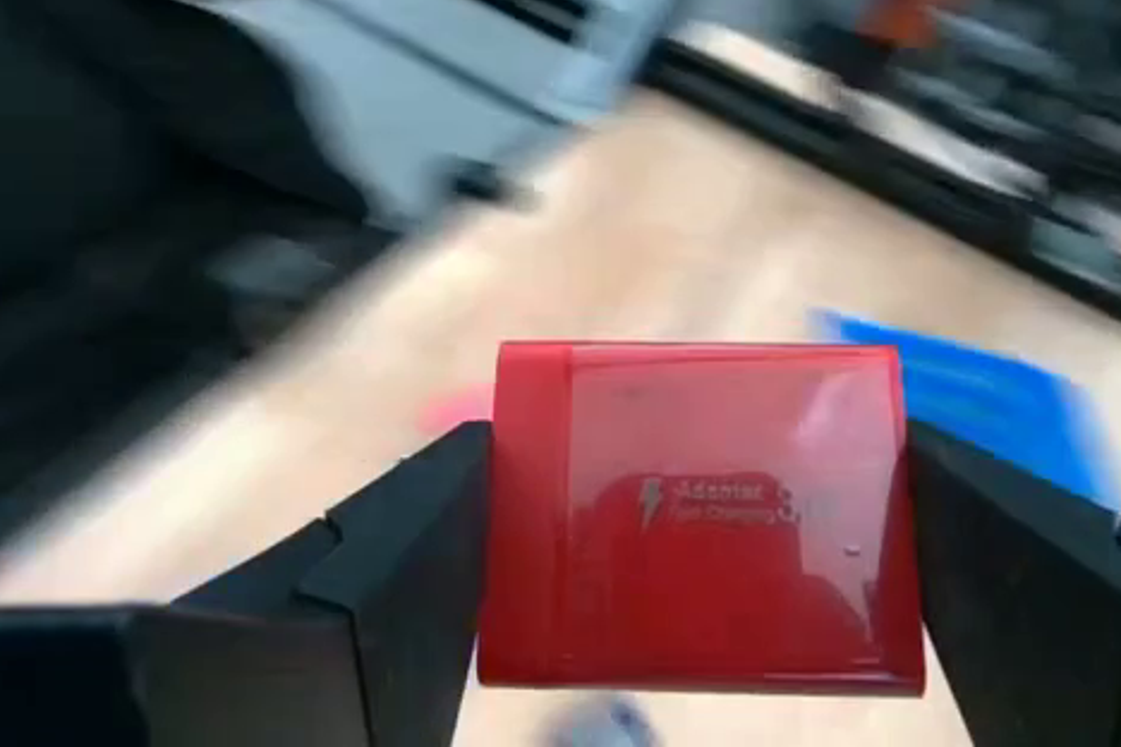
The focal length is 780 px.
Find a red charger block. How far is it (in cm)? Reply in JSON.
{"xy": [688, 513], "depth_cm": 9.5}
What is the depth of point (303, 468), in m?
0.384
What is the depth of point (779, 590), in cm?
9.2
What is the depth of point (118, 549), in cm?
33.8
